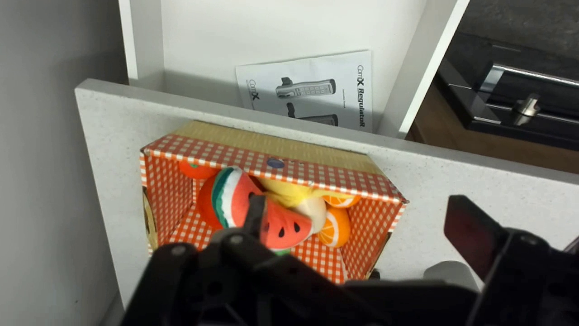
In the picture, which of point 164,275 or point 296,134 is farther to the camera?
point 296,134

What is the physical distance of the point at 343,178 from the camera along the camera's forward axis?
33.2cm

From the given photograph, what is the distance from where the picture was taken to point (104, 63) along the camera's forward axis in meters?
0.588

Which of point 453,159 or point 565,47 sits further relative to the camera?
point 565,47

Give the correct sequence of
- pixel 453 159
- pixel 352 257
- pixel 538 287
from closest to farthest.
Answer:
pixel 538 287, pixel 453 159, pixel 352 257

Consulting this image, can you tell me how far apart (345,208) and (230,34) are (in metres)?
0.307

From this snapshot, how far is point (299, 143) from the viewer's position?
1.298 feet

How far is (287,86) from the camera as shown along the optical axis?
1.743ft

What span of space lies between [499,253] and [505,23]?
1192 millimetres

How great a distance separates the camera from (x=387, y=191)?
0.322 meters

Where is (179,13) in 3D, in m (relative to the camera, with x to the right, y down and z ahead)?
(-0.163, -0.220, 0.488)

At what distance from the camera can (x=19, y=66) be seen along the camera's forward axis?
1.351 feet

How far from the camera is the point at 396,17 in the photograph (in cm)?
45.5

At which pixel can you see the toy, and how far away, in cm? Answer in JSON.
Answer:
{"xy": [293, 222], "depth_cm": 34.9}

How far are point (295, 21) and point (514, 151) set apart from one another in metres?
0.366

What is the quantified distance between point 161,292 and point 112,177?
442 millimetres

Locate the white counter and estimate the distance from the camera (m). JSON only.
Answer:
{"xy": [475, 190], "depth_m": 0.409}

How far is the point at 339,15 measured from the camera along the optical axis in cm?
46.2

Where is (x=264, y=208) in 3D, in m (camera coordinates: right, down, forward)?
(-0.011, 0.019, 0.143)
